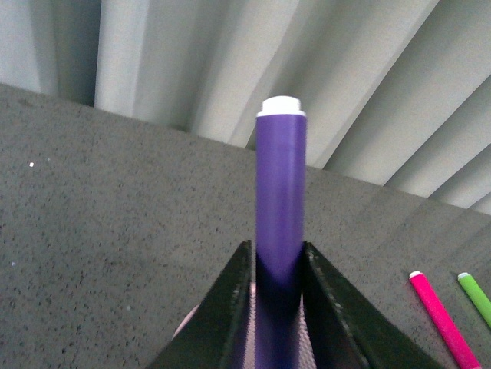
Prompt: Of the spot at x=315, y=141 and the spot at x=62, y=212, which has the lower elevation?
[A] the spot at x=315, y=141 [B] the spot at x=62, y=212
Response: B

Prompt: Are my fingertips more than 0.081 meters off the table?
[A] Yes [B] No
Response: A

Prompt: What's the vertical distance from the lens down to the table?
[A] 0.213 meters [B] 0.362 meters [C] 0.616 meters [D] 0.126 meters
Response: A

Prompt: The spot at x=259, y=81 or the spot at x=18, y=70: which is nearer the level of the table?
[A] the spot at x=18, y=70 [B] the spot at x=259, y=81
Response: A

